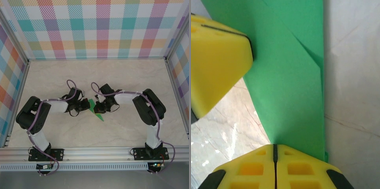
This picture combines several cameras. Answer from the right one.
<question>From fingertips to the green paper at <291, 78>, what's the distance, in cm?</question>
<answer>~4.9 centimetres.</answer>
